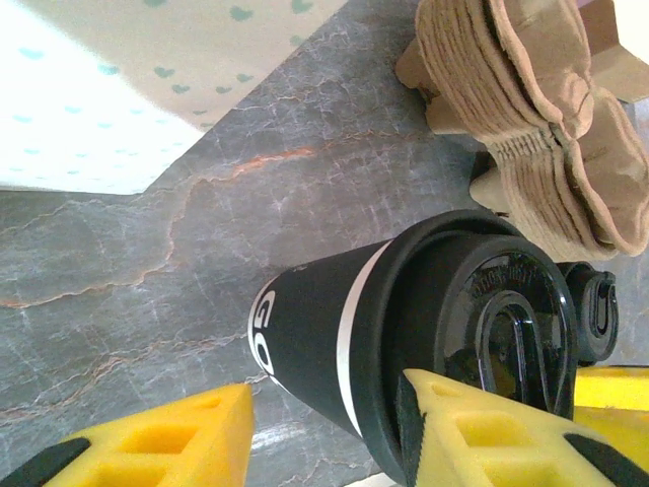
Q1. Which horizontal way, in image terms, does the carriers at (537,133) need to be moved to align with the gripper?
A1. left

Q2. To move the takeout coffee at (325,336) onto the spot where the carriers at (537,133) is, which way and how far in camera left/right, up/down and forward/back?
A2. right by 133 mm, up by 96 mm, forward by 126 mm

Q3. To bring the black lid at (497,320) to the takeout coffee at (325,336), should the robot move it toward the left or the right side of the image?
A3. left

